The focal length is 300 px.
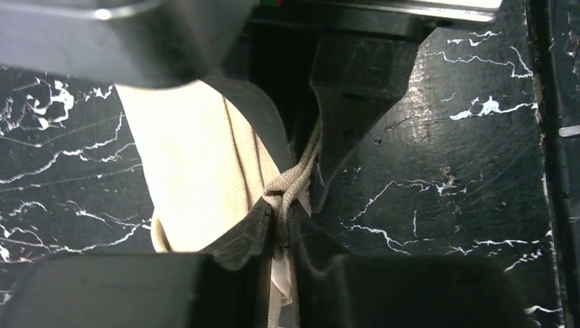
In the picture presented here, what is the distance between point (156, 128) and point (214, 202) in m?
0.07

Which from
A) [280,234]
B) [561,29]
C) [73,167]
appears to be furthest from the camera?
[73,167]

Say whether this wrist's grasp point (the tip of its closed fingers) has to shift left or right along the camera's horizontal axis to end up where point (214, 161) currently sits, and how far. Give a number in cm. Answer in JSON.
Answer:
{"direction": "left", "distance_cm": 4.5}

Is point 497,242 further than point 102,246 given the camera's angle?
No

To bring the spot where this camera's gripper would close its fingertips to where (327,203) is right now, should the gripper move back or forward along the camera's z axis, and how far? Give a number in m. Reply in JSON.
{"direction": "forward", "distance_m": 0.044}

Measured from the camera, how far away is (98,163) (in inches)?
9.01

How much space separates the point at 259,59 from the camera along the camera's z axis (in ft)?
0.27

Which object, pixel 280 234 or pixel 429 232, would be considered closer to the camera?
pixel 280 234

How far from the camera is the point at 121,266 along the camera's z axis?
33 mm

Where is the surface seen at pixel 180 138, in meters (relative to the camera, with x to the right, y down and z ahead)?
(-0.072, -0.020, 0.204)

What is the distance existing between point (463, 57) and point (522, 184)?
0.08m

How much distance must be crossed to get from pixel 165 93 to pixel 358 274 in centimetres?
20.4

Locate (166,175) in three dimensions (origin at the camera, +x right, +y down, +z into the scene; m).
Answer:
(-0.082, 0.006, 0.206)

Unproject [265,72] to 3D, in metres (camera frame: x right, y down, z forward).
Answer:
(-0.006, -0.028, 0.087)

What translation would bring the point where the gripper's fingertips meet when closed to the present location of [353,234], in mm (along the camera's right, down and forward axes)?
(47, 26, 42)

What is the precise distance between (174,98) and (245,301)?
0.18 m

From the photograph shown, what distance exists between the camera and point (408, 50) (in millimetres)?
63

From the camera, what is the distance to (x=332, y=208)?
0.19 meters

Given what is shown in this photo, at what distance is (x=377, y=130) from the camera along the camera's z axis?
18.3cm

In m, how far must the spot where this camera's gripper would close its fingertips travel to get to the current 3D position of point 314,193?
0.02

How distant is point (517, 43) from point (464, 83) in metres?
0.03

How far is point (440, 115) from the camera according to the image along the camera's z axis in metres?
0.17

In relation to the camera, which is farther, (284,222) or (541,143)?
(541,143)

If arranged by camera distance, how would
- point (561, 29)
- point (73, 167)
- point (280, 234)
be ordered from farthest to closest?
point (73, 167) > point (561, 29) > point (280, 234)

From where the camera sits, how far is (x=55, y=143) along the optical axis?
9.29 inches

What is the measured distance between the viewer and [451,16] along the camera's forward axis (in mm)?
63

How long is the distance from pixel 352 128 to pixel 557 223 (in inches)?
6.20
